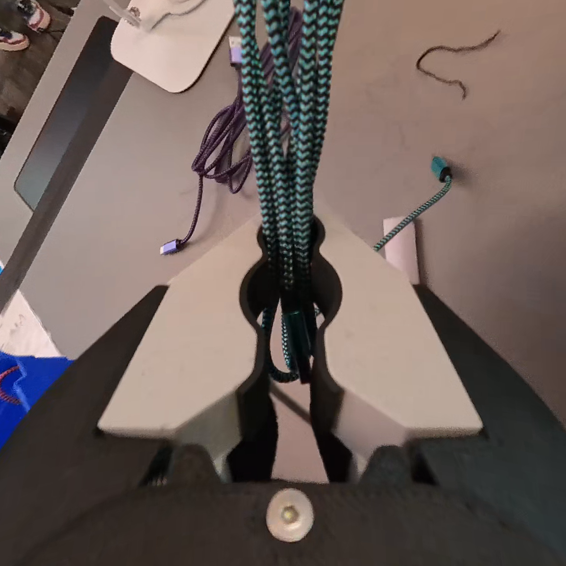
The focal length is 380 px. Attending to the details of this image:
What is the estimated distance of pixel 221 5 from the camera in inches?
13.91

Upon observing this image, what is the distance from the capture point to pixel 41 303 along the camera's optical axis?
450mm

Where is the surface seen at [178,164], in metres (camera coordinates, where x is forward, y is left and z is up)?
(0.366, 0.102, 0.118)

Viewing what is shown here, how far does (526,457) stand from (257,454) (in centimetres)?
25.1

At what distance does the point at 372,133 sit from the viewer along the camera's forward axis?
272 mm

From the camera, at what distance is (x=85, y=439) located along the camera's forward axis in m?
0.07

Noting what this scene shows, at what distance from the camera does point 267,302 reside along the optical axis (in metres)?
0.11

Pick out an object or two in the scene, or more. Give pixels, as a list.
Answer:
- bundled teal cable (288, 52)

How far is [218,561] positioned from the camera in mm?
48

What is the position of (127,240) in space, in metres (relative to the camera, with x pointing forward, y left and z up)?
(0.390, 0.159, 0.046)

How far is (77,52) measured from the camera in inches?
18.65

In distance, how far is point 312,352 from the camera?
0.12 m
